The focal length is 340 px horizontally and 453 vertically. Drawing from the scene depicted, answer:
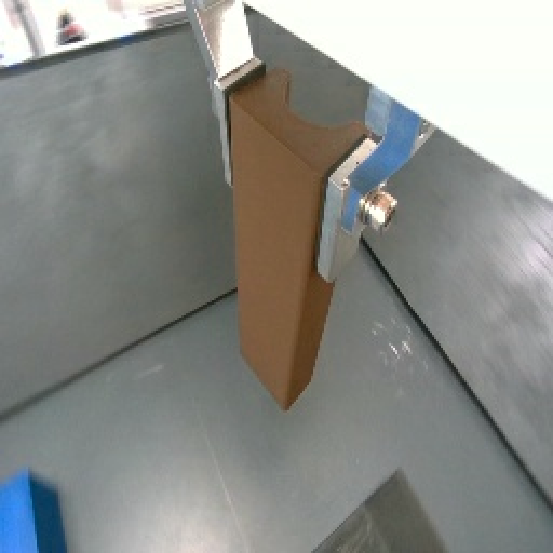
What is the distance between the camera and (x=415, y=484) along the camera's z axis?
1.009 ft

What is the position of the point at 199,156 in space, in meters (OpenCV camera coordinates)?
(-0.073, -0.094, 0.351)

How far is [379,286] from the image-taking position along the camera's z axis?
40.8 cm

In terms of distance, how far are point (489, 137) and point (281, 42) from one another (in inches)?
13.94

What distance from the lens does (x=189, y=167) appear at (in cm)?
34.8

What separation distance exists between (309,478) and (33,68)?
1.205ft

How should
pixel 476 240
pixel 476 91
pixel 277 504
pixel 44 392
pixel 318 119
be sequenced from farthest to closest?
pixel 318 119
pixel 476 240
pixel 44 392
pixel 277 504
pixel 476 91

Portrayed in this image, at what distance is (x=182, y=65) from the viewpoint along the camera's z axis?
1.098ft

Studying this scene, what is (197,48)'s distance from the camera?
1.111 ft

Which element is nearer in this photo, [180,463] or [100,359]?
[180,463]

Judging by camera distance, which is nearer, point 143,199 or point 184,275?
point 143,199

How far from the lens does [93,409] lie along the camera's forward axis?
320 millimetres

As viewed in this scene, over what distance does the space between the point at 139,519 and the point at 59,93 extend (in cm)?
28.7

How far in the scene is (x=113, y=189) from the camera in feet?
1.05

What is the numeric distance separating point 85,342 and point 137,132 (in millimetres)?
161

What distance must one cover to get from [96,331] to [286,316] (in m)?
0.25

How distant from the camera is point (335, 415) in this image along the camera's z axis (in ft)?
1.09

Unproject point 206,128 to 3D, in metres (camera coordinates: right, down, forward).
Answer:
(-0.066, -0.116, 0.351)

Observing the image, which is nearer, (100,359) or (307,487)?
(307,487)

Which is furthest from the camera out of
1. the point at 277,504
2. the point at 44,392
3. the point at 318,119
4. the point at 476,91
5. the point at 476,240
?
the point at 318,119

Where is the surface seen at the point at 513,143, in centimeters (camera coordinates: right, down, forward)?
(4.7, -1.9, 6.4)

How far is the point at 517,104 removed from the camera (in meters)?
0.06

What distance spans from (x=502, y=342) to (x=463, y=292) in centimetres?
5.0
